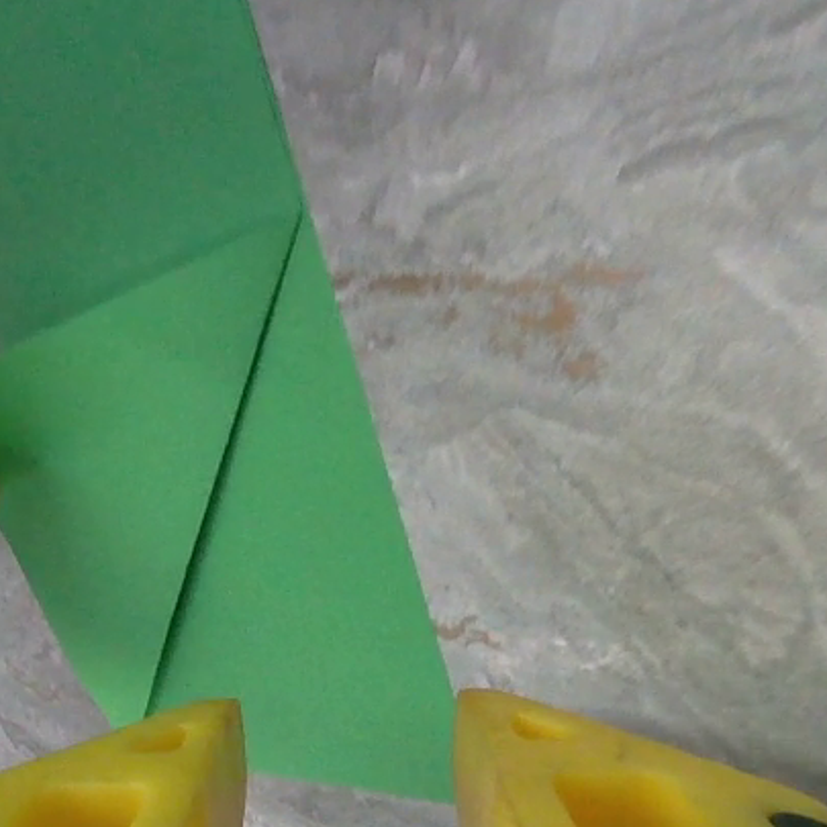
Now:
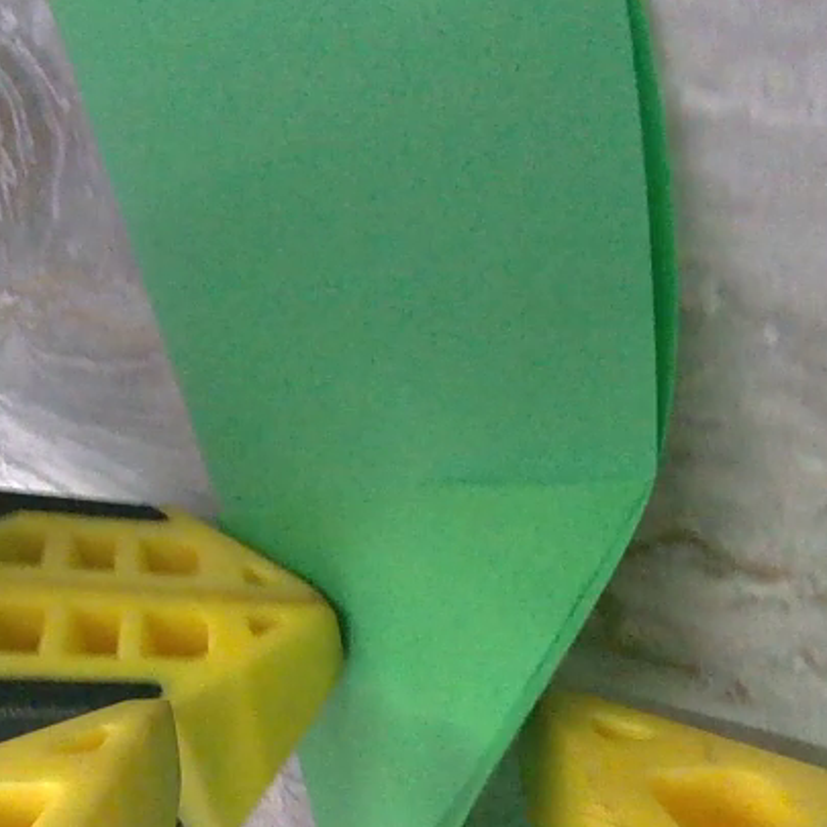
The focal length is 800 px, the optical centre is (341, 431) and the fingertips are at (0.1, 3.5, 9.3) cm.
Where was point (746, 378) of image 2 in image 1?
[307, 135]
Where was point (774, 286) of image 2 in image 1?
[309, 62]
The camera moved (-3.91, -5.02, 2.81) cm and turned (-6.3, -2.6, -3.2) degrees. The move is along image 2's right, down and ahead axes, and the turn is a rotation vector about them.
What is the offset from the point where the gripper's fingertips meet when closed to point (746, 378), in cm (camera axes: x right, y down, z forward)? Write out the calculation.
Same point in image 1: (307, 135)
Lens distortion: small
Corrected for the turn = (307, 135) rotated by (6.3, 2.6, 3.2) degrees = (362, 30)
Shift in x = 362 - 746 = -384 px
Pixels from centre = 362 - 341 = 21 px
Depth = (focal length × move right - pixels from centre × move ahead) / shift = (800 × (-3.91) - 21 × 2.81) / (-384) = (-3128 - 59.01) / (-384) = -3187.01 / (-384) = 8.3 cm
Right of the camera = (x - centre x) × depth / focal length = (746 - 341) × 8.3 / 800 = 4.2 cm
Down from the camera = (y - centre y) × depth / focal length = (378 - 431) × 8.3 / 800 = -0.5 cm
From the fingertips = (right, down, depth) - fingertips = (4.2, -0.5, 8.3) - (0.1, 3.5, 9.3) = (4.1, -4.0, -1.0) cm
If I closed now, would that point be between the fingertips? no
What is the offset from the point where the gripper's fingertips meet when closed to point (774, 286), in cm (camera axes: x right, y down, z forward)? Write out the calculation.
Same point in image 1: (309, 62)
Lens distortion: small
Corrected for the turn = (309, 62) rotated by (6.3, 2.6, 3.2) degrees = (369, -51)
Shift in x = 369 - 774 = -405 px
Pixels from centre = 369 - 341 = 28 px
Depth = (focal length × move right - pixels from centre × move ahead) / shift = (800 × (-3.91) - 28 × 2.81) / (-405) = (-3128 - 78.68) / (-405) = -3206.68 / (-405) = 7.9 cm
Right of the camera = (x - centre x) × depth / focal length = (774 - 341) × 7.9 / 800 = 4.3 cm
Down from the camera = (y - centre y) × depth / focal length = (286 - 431) × 7.9 / 800 = -1.4 cm
From the fingertips = (right, down, depth) - fingertips = (4.3, -1.4, 7.9) - (0.1, 3.5, 9.3) = (4.2, -4.9, -1.4) cm
If I closed now, would that point be between the fingertips? no
